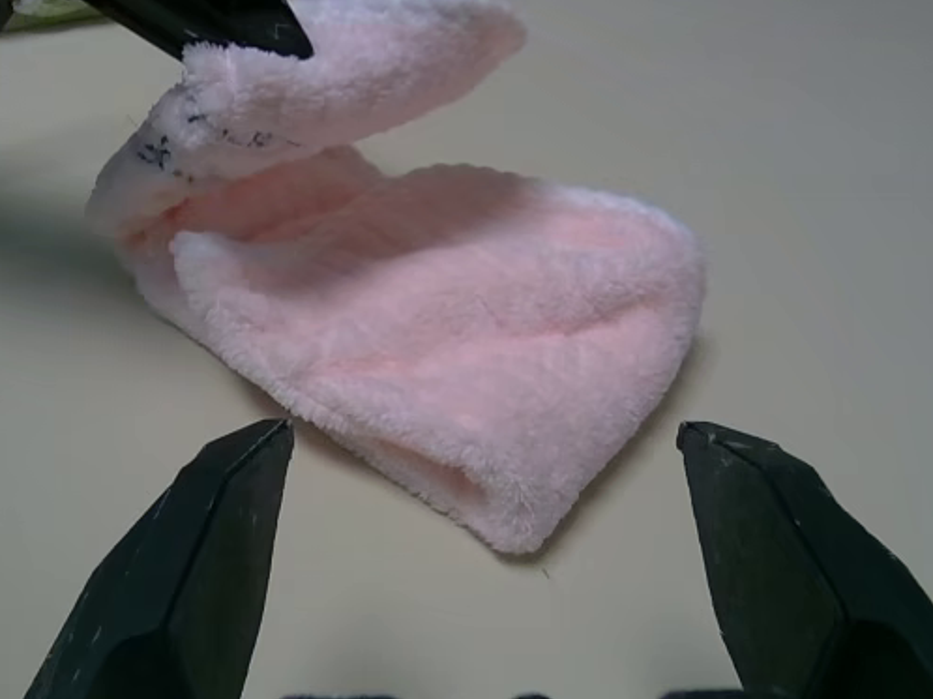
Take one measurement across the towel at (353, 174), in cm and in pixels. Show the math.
Real size ≈ 16.9 cm
Edge pixels: (188, 50), (657, 402)
Apparent size = √((657 - 188)² + (402 - 50)²) = 586 px
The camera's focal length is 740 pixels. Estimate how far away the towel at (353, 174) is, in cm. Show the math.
Depth = focal length × real size / apparent size = 740 × 16.9 / 586 = 21.3 cm
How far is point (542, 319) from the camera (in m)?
0.233
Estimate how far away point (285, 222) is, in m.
0.259
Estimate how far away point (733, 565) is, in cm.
10.3
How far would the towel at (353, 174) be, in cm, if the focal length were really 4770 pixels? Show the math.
Depth = focal length × real size / apparent size = 4770 × 16.9 / 586 = 137.6 cm
